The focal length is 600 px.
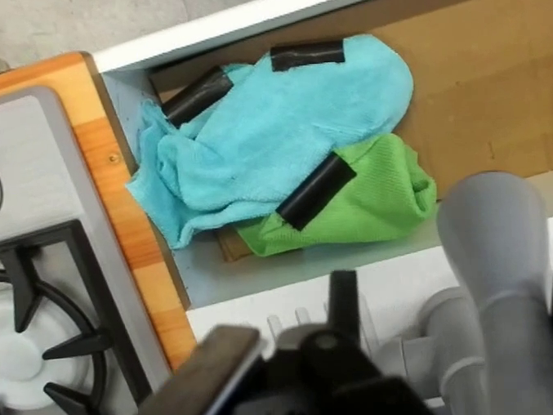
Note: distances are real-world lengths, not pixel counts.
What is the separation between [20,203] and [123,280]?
70 millimetres

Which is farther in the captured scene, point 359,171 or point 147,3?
point 147,3

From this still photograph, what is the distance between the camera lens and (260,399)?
0.11m

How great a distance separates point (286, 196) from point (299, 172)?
0.052ft

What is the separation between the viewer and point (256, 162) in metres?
0.37

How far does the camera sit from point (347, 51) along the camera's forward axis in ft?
1.30

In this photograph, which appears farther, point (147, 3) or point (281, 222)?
point (147, 3)

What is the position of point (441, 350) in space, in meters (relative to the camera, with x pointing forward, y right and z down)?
(0.300, 0.085, 0.074)

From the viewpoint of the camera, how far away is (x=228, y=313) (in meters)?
0.37

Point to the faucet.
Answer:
[497,227]

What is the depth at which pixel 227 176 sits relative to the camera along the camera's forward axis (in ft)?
1.23

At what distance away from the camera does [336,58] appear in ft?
1.30

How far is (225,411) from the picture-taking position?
0.10 meters

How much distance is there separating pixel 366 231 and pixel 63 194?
174 millimetres

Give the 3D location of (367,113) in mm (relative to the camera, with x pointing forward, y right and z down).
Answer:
(373, 57, -58)

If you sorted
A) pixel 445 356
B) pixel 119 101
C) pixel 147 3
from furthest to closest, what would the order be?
pixel 147 3 → pixel 119 101 → pixel 445 356

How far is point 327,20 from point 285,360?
320 millimetres

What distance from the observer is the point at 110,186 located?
1.206 ft
